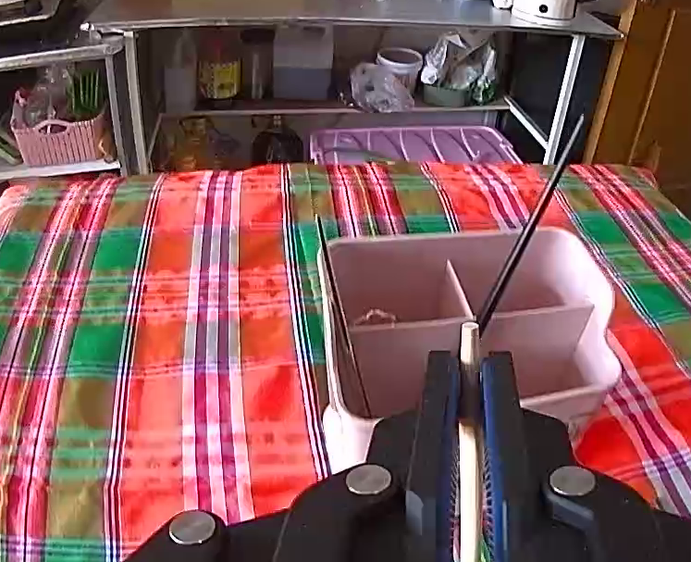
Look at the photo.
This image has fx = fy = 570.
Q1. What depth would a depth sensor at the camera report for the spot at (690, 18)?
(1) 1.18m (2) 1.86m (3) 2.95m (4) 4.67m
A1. (1)

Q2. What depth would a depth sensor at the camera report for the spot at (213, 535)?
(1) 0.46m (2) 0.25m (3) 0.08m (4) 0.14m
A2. (3)

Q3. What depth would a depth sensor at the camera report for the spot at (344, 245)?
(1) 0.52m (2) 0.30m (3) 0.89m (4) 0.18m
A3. (2)

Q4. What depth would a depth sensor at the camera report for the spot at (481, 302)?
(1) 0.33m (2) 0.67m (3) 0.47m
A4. (1)

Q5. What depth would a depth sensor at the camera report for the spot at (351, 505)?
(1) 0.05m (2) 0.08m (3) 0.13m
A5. (2)

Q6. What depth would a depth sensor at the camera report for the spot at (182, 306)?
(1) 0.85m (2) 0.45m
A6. (2)

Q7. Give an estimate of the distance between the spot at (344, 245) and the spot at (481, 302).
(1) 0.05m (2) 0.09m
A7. (2)

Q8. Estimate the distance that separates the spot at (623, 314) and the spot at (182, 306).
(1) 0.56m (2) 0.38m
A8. (2)

